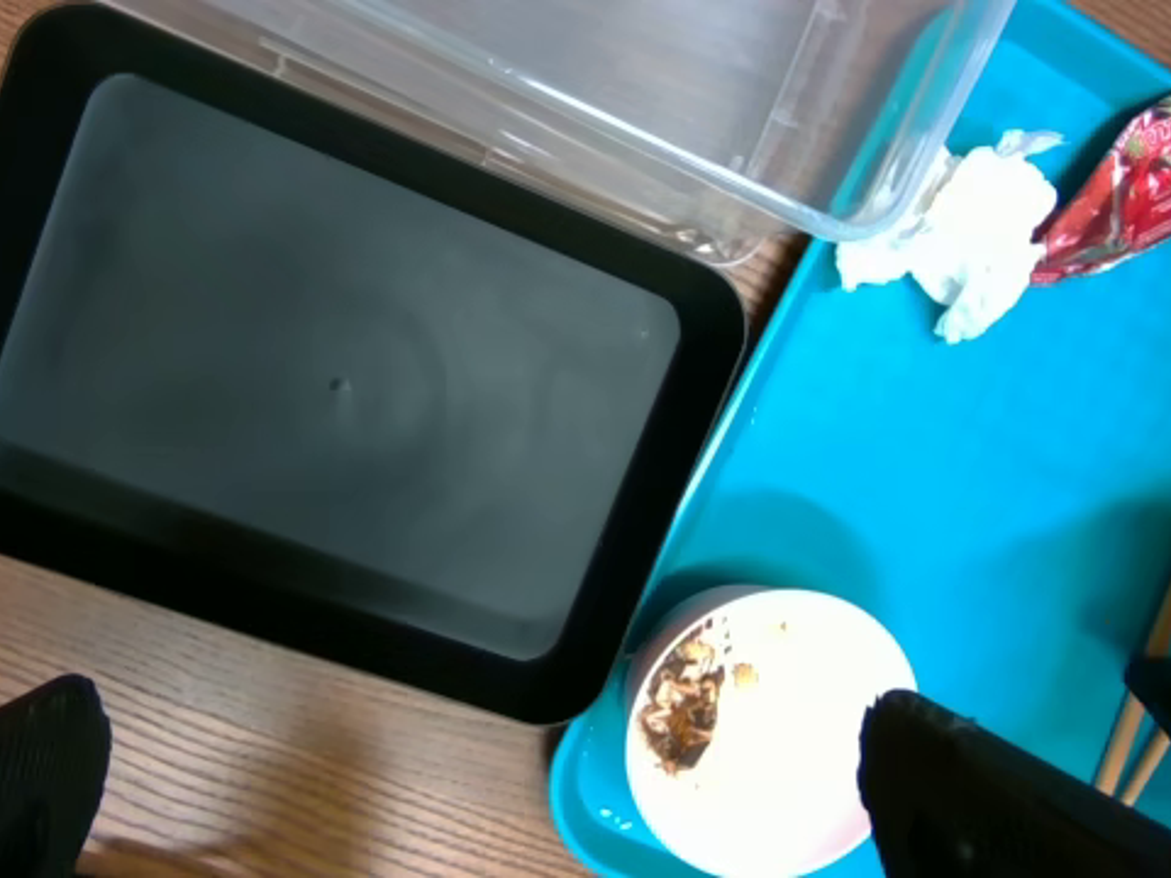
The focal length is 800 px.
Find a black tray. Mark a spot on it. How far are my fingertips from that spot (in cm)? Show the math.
Where the fingertips would meet: pixel (481, 723), depth: about 9.5 cm
Black tray: pixel (315, 386), depth: about 31.6 cm
Forward = object depth - fingertip depth = 31.6 - 9.5 = 22.1 cm
Right of the fingertips: about -6.8 cm
Down from the fingertips: about -5.6 cm
Straight-line distance = sqrt(forward^2 + right^2 + down^2) = sqrt(22.1^2 + (-6.8)^2 + (-5.6)^2) = 23.8 cm
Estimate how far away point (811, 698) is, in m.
0.34
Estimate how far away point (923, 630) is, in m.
0.36
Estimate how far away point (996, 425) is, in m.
0.35
